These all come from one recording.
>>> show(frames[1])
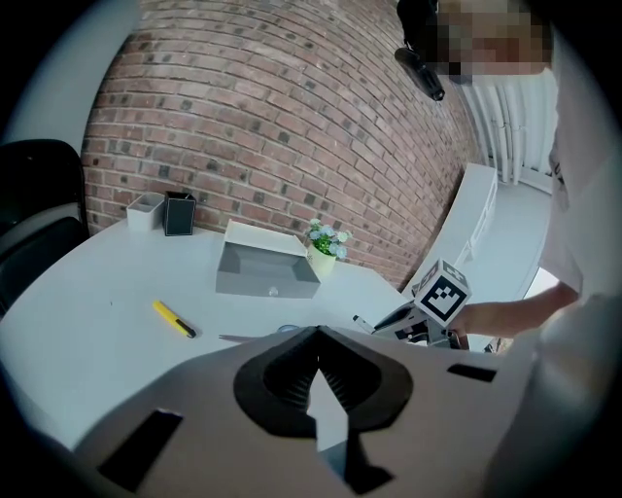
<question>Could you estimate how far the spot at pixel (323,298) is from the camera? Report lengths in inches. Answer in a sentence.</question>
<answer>The spot at pixel (323,298) appears at a camera distance of 16.1 in.</answer>
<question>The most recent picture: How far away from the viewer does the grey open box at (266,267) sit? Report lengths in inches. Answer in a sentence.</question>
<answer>The distance from the camera to the grey open box at (266,267) is 16.2 in.</answer>
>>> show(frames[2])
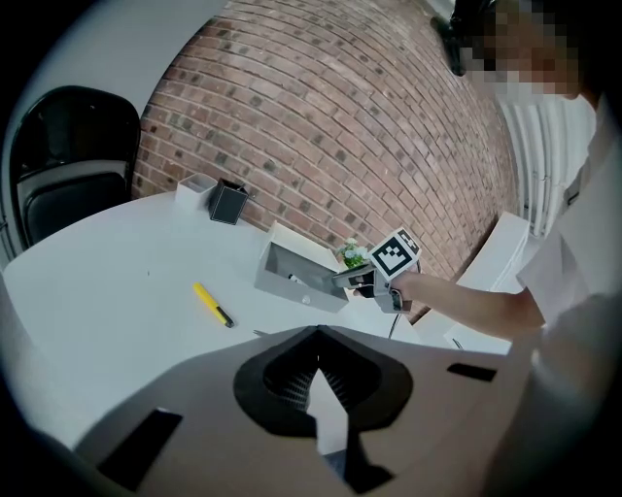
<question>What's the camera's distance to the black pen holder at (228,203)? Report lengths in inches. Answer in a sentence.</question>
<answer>The black pen holder at (228,203) sits 15.9 in from the camera.</answer>
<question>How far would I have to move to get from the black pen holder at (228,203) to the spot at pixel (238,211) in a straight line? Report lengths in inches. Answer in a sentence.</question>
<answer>In the real scene, the black pen holder at (228,203) and the spot at pixel (238,211) are separated by 1.7 in, point to point.</answer>
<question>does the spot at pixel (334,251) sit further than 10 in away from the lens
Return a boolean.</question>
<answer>true</answer>
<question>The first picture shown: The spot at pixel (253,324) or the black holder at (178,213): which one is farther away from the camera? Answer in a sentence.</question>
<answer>Given the spot at pixel (253,324) and the black holder at (178,213), the farther one from the lens is the black holder at (178,213).</answer>
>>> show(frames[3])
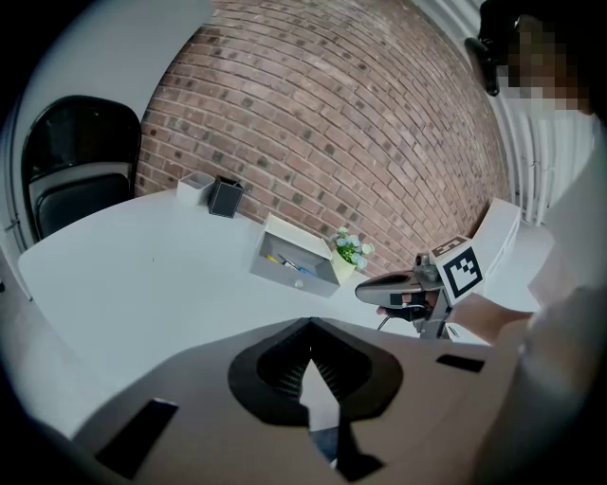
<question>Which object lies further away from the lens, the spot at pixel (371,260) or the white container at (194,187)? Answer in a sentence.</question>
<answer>Comparing the white container at (194,187) and the spot at pixel (371,260), the more distant object is the spot at pixel (371,260).</answer>
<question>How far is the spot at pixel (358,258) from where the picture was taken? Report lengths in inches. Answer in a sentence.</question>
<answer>The spot at pixel (358,258) has a depth from the camera of 19.8 in.</answer>
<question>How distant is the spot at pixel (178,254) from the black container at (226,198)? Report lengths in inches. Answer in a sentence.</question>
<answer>From the black container at (226,198) to the spot at pixel (178,254) it is 10.3 in.</answer>
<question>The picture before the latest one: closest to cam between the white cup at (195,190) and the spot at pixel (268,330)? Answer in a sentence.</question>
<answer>Looking at the white cup at (195,190) and the spot at pixel (268,330), what sits nearer the lens is the spot at pixel (268,330).</answer>
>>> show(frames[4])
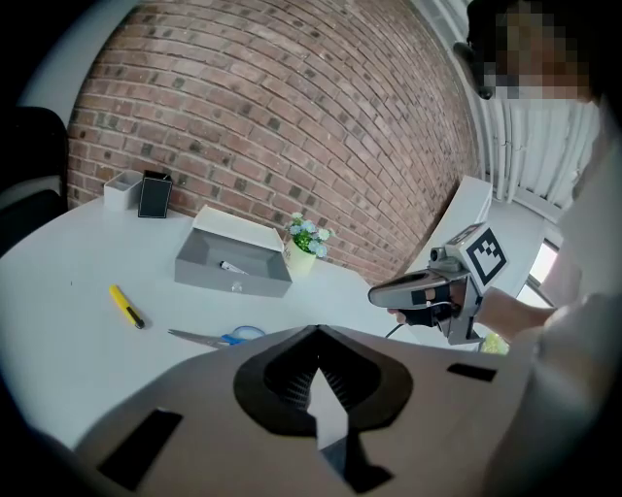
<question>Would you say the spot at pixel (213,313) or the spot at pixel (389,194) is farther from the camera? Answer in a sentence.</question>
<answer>Comparing the spot at pixel (213,313) with the spot at pixel (389,194), the object at greater depth is the spot at pixel (389,194).</answer>
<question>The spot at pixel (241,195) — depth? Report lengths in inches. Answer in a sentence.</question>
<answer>The photo places the spot at pixel (241,195) at a depth of 18.6 in.</answer>
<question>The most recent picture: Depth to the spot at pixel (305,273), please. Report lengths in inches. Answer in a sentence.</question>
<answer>The camera depth at the spot at pixel (305,273) is 20.6 in.</answer>
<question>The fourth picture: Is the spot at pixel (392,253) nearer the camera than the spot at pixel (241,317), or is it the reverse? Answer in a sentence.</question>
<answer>For the spot at pixel (392,253) versus the spot at pixel (241,317), closer to the camera is the spot at pixel (241,317).</answer>
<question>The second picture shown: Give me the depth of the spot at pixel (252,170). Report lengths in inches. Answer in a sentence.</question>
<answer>From the lens, the spot at pixel (252,170) is about 18.5 in away.</answer>
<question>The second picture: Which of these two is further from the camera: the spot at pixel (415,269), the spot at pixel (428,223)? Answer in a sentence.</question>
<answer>Between the spot at pixel (428,223) and the spot at pixel (415,269), the one that lies farther from the camera is the spot at pixel (428,223).</answer>
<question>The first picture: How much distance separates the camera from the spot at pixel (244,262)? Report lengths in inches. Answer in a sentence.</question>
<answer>The distance from the camera to the spot at pixel (244,262) comes out to 15.3 in.</answer>
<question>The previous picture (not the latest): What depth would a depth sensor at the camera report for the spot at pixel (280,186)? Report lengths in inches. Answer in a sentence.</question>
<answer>The distance between the lens and the spot at pixel (280,186) is 21.4 in.</answer>
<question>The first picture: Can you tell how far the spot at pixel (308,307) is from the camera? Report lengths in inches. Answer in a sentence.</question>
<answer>The depth of the spot at pixel (308,307) is 13.7 in.</answer>
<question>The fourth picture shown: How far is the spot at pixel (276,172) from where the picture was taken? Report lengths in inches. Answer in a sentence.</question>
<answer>The photo places the spot at pixel (276,172) at a depth of 18.8 in.</answer>
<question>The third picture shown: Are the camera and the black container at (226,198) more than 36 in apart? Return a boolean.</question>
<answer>false</answer>
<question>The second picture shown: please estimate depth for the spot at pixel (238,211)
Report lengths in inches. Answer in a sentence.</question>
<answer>As far as I can tell, the spot at pixel (238,211) is 17.3 in from the camera.</answer>
